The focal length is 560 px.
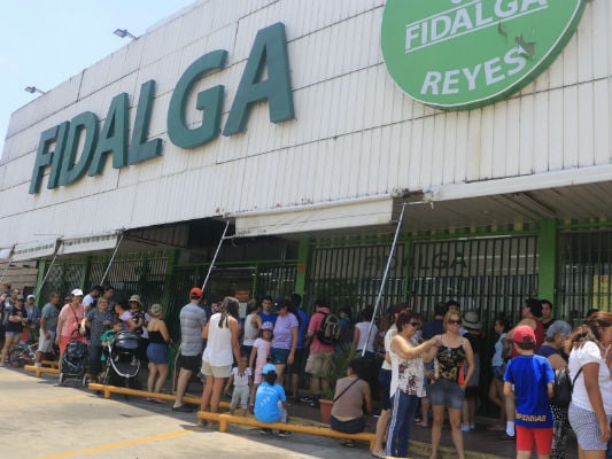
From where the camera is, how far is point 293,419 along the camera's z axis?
312 inches

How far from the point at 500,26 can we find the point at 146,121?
8349 millimetres

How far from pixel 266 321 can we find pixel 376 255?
8.45 ft

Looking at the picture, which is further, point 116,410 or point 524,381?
point 116,410

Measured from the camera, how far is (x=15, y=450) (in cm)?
563

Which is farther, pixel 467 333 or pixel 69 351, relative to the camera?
pixel 69 351

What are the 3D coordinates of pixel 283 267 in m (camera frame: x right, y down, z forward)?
(-0.48, 0.81, 11.75)

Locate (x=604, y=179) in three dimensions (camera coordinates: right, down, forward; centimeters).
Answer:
(298, -50, 549)

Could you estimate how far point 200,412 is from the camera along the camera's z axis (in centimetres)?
749

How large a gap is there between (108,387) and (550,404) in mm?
7043

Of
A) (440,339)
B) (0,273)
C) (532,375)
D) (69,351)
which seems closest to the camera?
(532,375)

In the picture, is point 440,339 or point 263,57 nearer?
point 440,339

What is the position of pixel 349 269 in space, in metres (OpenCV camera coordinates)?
(0.83, 0.75, 10.53)

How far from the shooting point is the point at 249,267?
1246 cm

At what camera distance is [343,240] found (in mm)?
10755

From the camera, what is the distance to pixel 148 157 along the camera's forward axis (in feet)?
40.0

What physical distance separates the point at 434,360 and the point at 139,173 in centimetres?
872

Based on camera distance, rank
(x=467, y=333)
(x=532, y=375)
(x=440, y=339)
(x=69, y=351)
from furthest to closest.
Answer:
(x=69, y=351) → (x=467, y=333) → (x=440, y=339) → (x=532, y=375)

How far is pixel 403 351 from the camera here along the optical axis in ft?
18.3

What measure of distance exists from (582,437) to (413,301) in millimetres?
5191

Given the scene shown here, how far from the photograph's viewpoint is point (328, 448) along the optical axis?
21.7 ft

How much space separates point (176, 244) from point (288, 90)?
5824 millimetres

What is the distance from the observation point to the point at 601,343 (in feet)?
14.6
